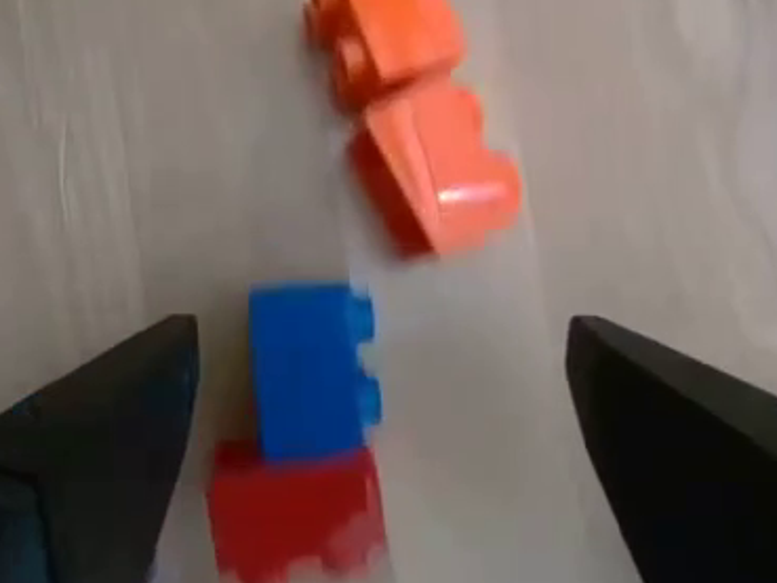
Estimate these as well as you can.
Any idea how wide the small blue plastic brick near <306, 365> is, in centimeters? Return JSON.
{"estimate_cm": 2.1}
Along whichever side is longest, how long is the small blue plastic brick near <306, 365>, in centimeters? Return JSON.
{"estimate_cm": 3.2}
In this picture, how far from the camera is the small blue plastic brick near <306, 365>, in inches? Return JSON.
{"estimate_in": 5.0}
